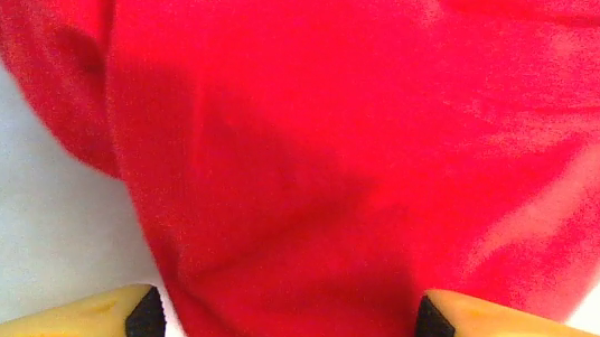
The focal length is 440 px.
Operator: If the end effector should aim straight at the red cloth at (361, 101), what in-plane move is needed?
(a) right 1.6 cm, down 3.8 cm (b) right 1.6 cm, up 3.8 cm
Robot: (b)
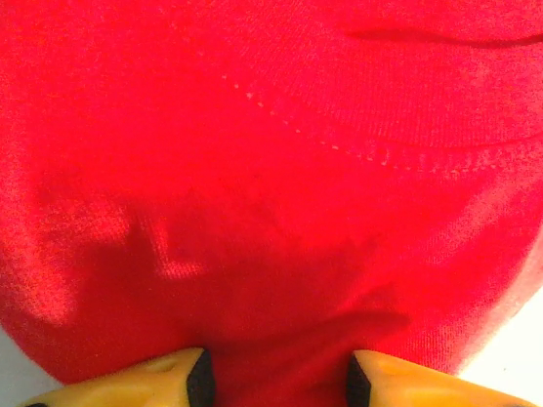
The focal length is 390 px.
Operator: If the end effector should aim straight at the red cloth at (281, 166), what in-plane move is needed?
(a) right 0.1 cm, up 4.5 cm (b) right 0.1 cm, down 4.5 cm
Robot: (a)
